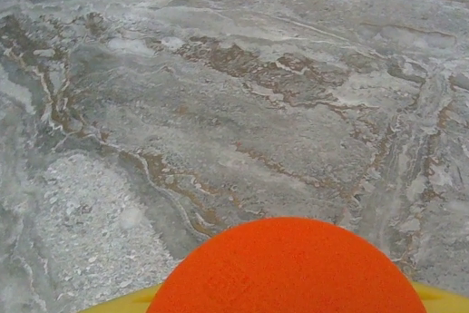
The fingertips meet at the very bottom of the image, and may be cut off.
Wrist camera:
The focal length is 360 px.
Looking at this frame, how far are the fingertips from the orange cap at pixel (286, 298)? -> About 3.4 centimeters.
